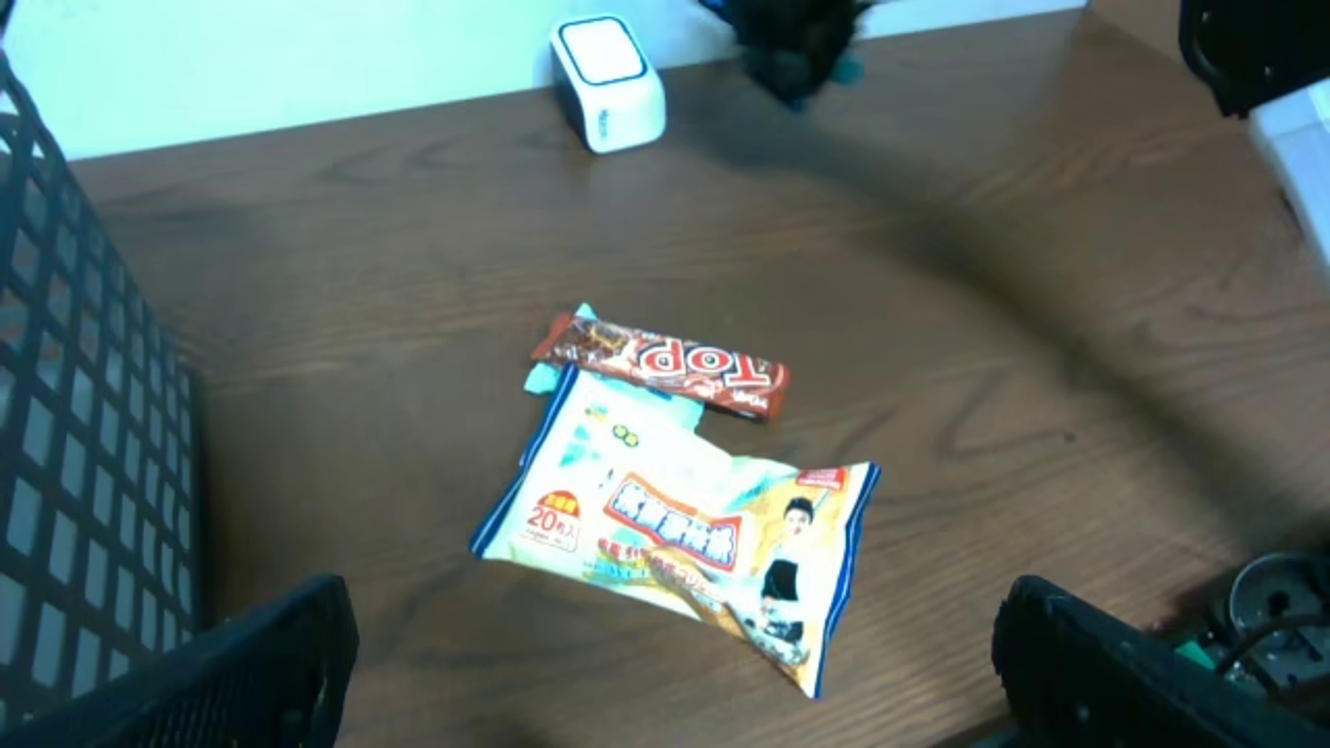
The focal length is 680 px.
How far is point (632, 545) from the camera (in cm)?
40.3
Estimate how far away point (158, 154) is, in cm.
64.6
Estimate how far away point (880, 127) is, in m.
0.755
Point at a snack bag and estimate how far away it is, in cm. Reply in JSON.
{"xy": [703, 530], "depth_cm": 40.0}
